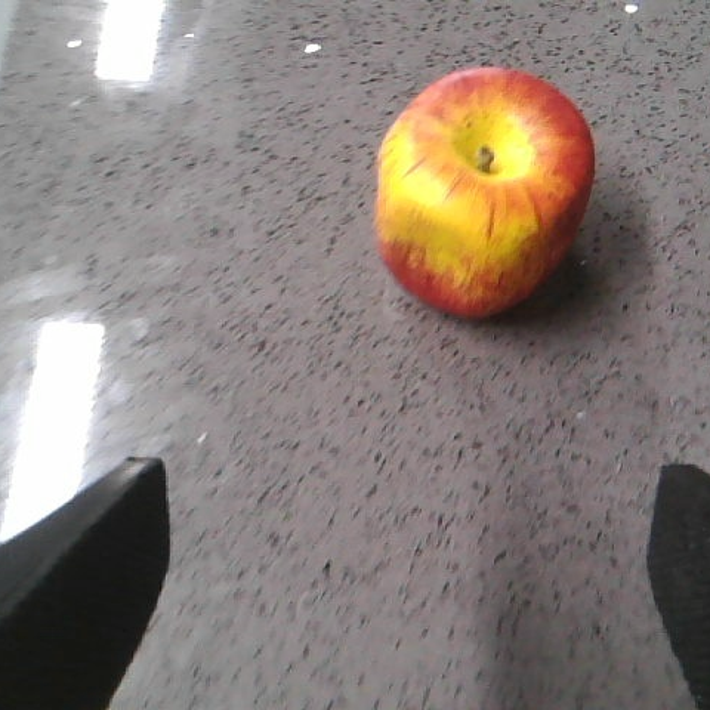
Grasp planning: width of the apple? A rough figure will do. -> 0.06 m
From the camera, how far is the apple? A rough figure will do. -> 0.20 m
